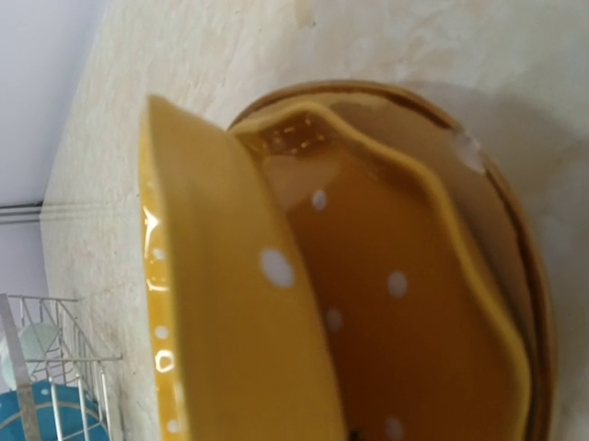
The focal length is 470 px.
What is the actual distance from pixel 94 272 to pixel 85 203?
0.294 feet

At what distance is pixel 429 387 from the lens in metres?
0.121

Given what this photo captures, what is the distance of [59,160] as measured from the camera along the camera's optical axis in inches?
27.96

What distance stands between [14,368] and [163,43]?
1.069 feet

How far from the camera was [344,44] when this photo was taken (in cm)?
18.1

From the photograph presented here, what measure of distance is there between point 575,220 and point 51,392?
48.4 centimetres

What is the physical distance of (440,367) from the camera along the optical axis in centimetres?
11.7

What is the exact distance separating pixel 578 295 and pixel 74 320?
0.722 meters

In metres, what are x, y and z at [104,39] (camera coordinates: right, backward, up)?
(-0.199, -0.466, 0.195)

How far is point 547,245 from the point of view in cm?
12.2

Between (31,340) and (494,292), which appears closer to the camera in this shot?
(494,292)

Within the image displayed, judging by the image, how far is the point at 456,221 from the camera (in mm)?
106

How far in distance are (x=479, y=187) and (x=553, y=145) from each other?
33mm

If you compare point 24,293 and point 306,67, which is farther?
point 24,293

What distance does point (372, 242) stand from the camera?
0.442 ft

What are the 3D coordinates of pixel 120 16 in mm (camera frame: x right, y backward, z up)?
(-164, -418, 199)

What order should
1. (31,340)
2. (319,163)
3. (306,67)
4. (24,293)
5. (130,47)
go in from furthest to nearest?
(24,293) → (31,340) → (130,47) → (306,67) → (319,163)

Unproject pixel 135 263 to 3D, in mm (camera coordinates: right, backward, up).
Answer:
(-138, -409, -38)

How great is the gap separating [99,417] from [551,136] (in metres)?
0.516

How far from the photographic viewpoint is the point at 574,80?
0.112 m

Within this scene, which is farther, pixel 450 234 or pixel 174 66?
pixel 174 66

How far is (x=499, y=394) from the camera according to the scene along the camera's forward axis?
10.0 centimetres

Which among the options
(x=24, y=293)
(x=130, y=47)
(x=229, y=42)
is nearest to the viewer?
(x=229, y=42)
